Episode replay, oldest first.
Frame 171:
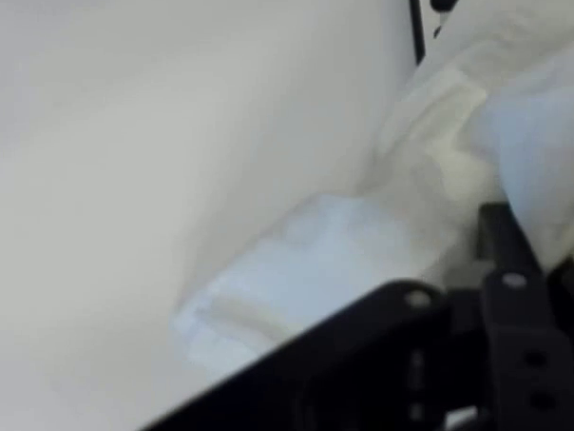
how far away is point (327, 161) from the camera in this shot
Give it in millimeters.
About 212 millimetres.
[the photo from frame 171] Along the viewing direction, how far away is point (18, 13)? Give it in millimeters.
About 224 millimetres.
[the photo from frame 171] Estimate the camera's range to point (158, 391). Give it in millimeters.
About 250 millimetres.
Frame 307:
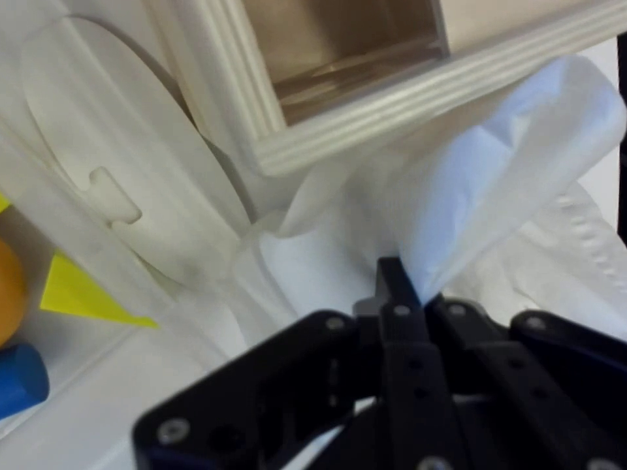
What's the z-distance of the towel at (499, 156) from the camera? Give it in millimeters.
About 140 millimetres.
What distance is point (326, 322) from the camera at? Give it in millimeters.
About 119 millimetres.
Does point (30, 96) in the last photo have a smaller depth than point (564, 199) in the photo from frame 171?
No.
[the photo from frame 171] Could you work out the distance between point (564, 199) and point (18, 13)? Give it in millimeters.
About 174 millimetres.
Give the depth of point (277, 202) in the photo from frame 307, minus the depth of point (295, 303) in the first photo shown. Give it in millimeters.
73 millimetres.
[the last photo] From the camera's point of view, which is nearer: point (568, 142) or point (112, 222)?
Point (568, 142).
